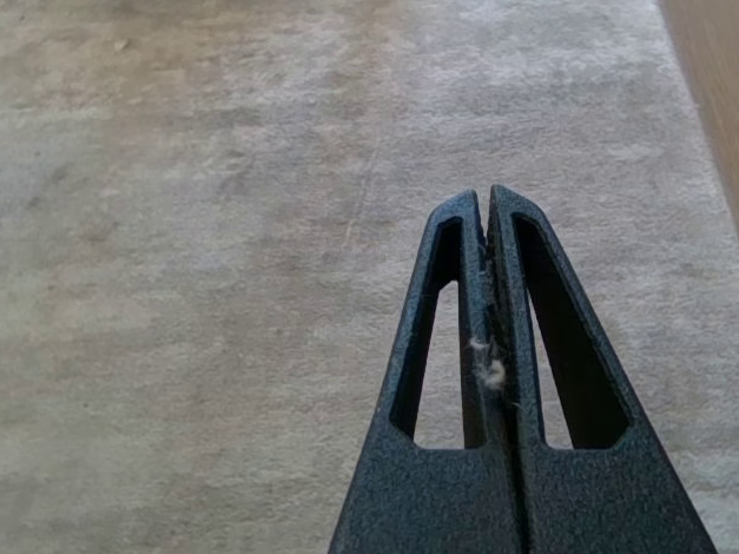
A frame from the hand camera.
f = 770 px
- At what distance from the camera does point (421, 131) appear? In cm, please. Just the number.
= 102.7
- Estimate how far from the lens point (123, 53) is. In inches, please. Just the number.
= 47.0
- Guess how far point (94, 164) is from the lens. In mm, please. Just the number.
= 1053
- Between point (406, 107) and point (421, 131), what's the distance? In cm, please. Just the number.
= 5.4
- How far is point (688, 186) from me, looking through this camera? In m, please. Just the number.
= 0.922
